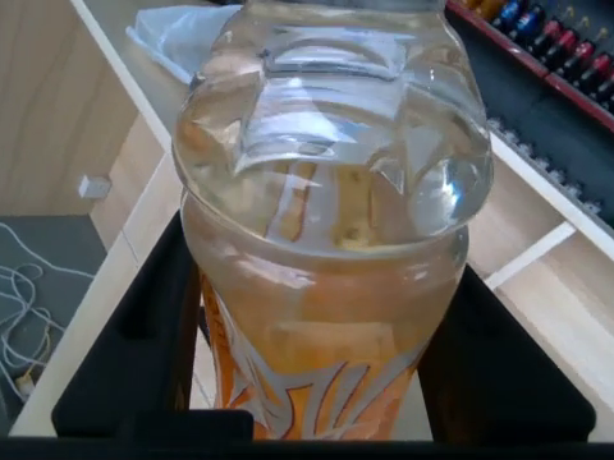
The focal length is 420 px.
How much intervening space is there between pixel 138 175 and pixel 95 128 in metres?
0.193

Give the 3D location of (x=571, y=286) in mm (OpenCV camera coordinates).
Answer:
(370, 81, 630)

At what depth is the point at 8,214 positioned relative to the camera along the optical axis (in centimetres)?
129.5

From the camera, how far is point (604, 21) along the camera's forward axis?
1677mm

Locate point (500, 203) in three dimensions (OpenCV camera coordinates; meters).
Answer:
(0.298, -0.041, 0.684)

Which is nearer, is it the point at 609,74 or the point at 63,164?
the point at 63,164

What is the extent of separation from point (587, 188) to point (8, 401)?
83.49 inches

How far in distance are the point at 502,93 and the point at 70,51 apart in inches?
67.59

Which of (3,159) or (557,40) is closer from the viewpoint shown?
(3,159)

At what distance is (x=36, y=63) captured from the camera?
101.6cm

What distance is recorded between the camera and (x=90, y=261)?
4.552 ft

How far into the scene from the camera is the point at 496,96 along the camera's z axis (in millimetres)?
1941

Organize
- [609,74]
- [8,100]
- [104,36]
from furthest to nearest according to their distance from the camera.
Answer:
[609,74] > [8,100] > [104,36]

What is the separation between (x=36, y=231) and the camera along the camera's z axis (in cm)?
135.2

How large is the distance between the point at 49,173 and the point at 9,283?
361 mm

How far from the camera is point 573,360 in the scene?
634mm

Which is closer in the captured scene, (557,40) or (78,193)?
(78,193)

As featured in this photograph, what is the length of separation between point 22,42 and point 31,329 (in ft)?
2.517

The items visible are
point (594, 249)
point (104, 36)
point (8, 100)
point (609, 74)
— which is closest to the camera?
point (104, 36)

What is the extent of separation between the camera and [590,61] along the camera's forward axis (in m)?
1.710

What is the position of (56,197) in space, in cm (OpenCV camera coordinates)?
(-86.0, -11.2, 135.9)

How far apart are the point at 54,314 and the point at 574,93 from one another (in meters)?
2.051

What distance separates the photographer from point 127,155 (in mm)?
1351
